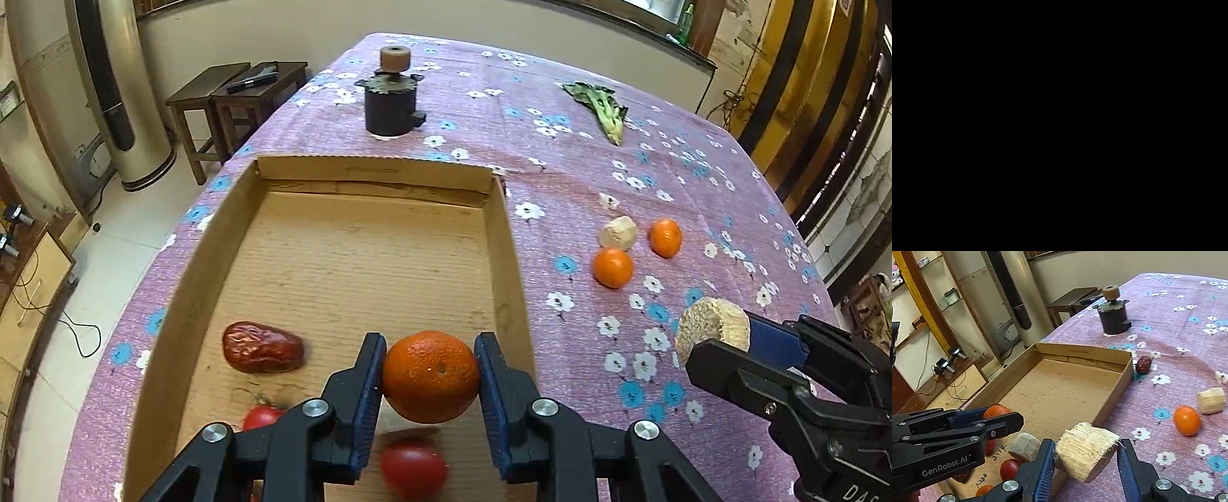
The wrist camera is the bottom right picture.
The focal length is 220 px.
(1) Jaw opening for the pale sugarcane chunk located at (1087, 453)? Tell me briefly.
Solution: It measures about 2.9 centimetres.
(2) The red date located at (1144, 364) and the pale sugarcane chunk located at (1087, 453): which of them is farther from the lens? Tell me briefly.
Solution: I think the red date.
